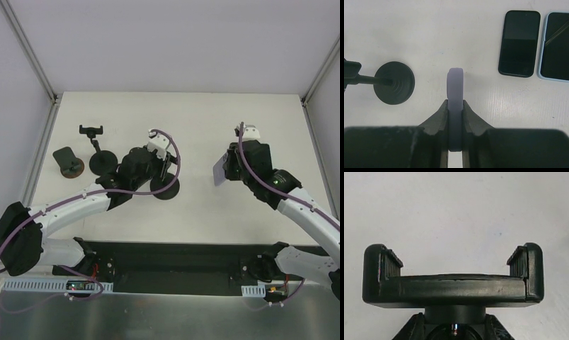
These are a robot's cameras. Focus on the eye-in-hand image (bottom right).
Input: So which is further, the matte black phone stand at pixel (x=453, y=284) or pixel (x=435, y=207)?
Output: Farther: pixel (x=435, y=207)
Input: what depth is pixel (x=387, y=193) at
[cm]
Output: About 36.1 centimeters.
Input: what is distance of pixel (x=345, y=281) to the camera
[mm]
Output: Pixel (x=345, y=281) sits about 322 millimeters away.
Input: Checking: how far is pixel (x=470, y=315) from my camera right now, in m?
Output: The depth is 0.128 meters.
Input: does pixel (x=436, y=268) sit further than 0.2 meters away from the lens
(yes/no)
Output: Yes
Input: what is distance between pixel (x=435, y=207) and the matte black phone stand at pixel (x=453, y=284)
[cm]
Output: The distance is about 24.2 centimeters.
